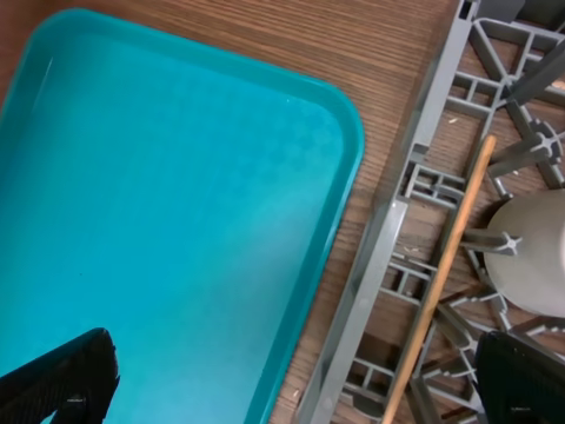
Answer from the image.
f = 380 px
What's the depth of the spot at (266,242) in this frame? about 29.6 centimetres
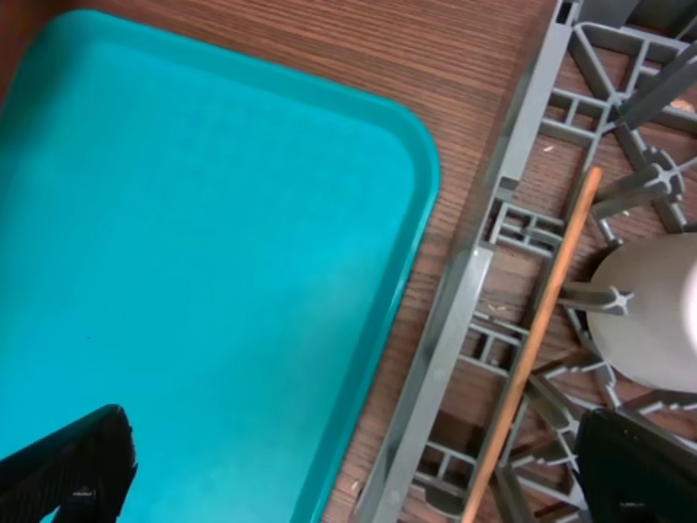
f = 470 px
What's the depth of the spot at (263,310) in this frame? about 30.1 centimetres
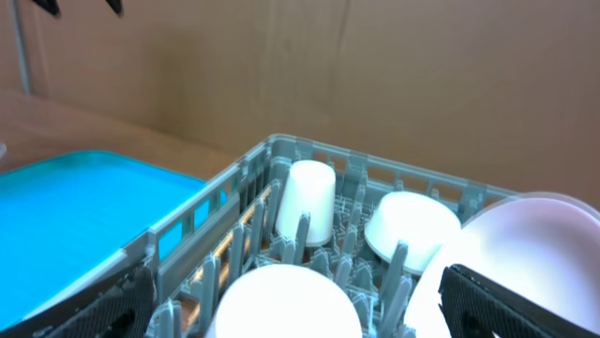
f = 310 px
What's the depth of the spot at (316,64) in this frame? about 57.6 centimetres
